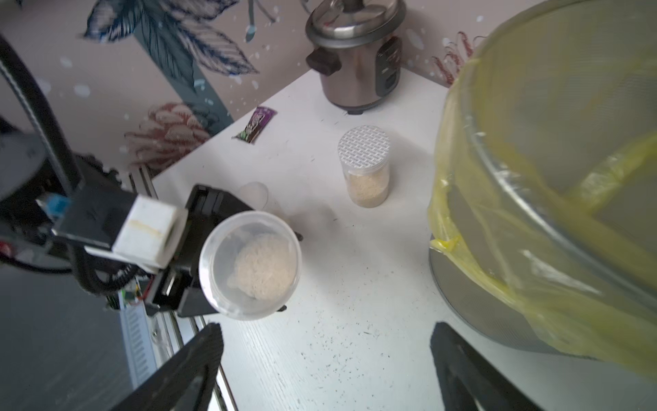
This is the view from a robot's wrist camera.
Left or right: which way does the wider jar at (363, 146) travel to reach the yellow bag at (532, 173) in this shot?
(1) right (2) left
(1)

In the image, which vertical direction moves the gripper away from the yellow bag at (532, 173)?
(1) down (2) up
(1)

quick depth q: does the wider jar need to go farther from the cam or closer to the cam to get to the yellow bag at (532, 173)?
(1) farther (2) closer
(2)

